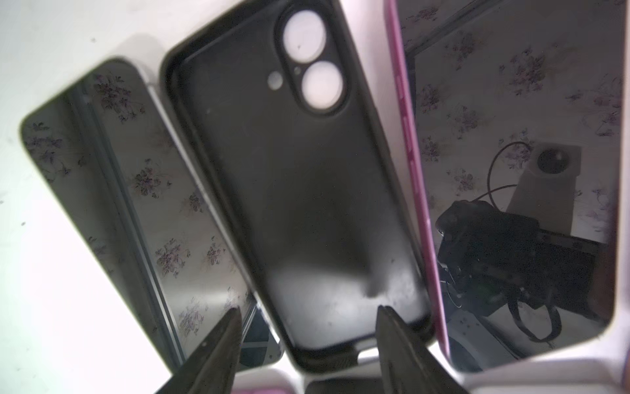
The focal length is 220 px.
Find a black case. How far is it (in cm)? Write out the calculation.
Location: (300, 190)
Edges: (213, 213), (389, 154)
Span in pixels = √((389 - 213)² + (213 - 154)²) = 186 px
Physical span ≈ 7.9 cm
Distance from the camera = focal length · physical span / span in pixels = 220 · 7.9 / 186 = 9.3 cm
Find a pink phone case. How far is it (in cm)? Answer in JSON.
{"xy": [394, 37], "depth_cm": 8.2}
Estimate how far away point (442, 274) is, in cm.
9.9
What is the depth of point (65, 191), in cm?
11.4
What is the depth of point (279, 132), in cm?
9.3
